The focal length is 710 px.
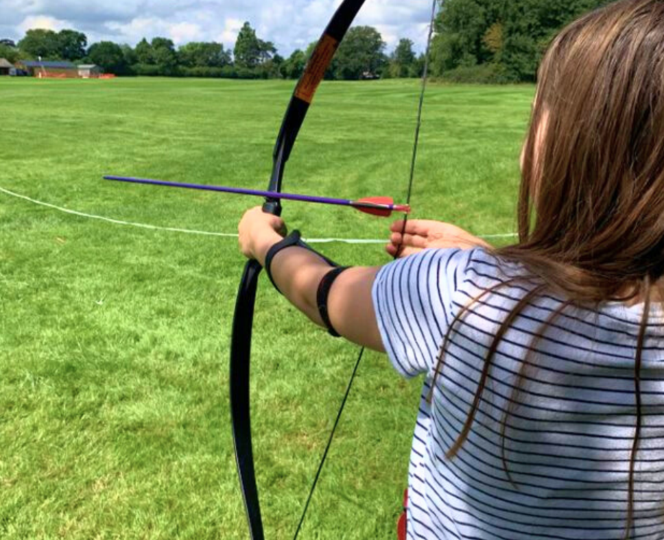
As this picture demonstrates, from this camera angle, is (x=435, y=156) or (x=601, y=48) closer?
(x=601, y=48)

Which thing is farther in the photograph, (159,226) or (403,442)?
(159,226)

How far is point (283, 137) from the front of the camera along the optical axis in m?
1.73

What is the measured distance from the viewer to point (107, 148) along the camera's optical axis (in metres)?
11.0

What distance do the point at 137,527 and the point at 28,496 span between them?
0.43m

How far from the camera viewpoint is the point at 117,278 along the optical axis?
473 centimetres

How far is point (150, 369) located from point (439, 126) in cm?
1144

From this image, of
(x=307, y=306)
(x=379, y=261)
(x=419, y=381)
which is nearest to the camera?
(x=307, y=306)

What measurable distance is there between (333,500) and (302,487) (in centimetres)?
13

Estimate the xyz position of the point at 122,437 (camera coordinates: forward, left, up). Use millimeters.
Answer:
(2791, 827, -661)

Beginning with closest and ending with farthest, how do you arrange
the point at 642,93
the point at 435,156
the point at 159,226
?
the point at 642,93 < the point at 159,226 < the point at 435,156

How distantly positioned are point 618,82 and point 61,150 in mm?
10845

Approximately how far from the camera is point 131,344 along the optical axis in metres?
3.68

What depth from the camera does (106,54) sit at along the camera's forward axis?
202 ft

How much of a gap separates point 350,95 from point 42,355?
13.3 m

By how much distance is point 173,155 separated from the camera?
1062cm

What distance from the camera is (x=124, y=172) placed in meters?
9.35

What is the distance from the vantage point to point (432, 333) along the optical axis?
2.53 ft

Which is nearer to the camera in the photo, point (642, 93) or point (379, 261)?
point (642, 93)

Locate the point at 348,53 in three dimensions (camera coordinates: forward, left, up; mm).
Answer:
(2055, -48, 628)

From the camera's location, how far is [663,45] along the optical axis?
2.32ft

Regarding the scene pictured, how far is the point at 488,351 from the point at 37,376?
9.71 ft

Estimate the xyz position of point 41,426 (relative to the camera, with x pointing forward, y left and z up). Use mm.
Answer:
(2834, 1162, -627)
